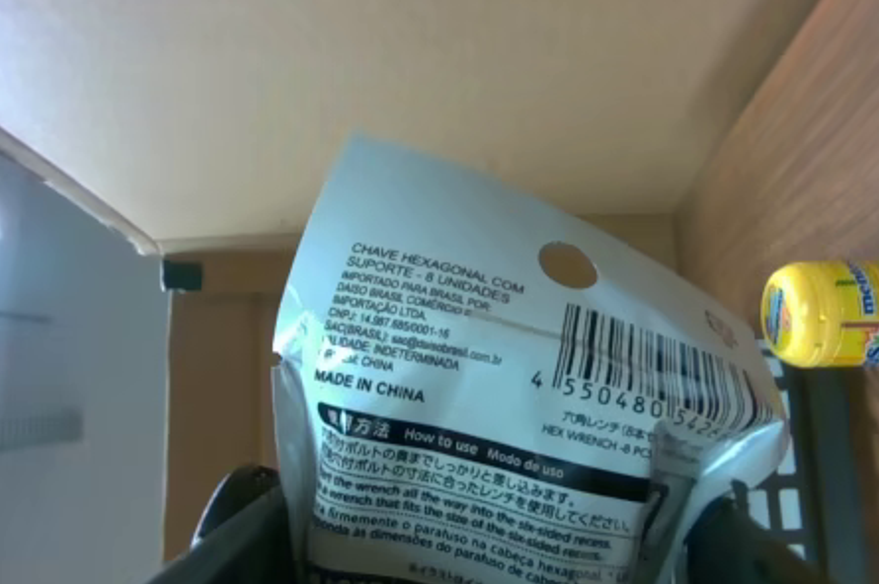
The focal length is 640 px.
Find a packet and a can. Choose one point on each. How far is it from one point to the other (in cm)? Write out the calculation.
Packet: at (526, 415), depth ~ 8.0 cm
Can: at (850, 312), depth ~ 31.9 cm
Difference across the image ~ 17.4 cm
Depth difference = 31.9 - 8.0 = 23.9 cm
Total distance = sqrt(difference across the image**2 + depth difference**2) = sqrt(17.4**2 + 23.9**2) = 29.6 cm
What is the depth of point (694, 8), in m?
0.52
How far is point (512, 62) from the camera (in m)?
0.58
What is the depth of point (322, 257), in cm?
8.7
